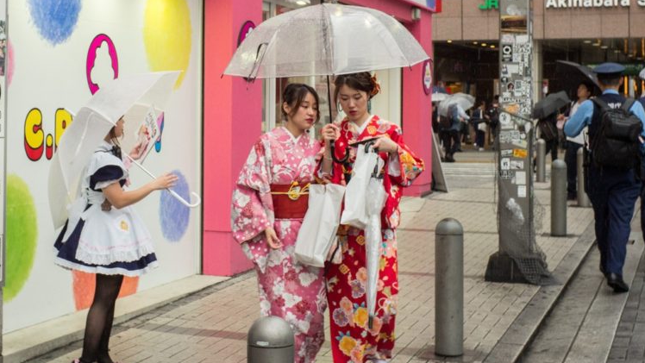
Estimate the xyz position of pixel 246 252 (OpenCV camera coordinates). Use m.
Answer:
(-0.41, 0.38, 5.28)

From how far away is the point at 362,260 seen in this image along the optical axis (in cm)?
527

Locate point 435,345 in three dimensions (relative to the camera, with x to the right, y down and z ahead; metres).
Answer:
(0.74, 1.06, 6.36)

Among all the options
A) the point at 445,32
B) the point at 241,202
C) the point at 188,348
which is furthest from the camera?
the point at 445,32

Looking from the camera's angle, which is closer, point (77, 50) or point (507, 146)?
point (77, 50)

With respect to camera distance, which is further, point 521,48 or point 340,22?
point 521,48

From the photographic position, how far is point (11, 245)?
6.52m

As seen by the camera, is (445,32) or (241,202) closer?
(241,202)

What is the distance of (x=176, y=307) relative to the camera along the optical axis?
7.88m

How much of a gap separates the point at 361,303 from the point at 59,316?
2802mm

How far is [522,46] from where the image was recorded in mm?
8889

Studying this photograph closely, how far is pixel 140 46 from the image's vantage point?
815cm

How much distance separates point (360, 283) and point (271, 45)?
1.40 metres

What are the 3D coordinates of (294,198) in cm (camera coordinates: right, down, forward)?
(-15, 9, 524)

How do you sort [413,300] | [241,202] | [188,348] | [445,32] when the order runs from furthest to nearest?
[445,32], [413,300], [188,348], [241,202]

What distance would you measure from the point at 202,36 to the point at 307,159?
424 cm

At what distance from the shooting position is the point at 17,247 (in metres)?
6.59

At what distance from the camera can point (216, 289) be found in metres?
8.60

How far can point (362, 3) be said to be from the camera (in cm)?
1325

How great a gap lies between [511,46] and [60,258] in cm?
499

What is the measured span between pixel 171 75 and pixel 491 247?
633 cm

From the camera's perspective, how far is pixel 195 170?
29.9ft

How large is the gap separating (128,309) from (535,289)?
358 cm
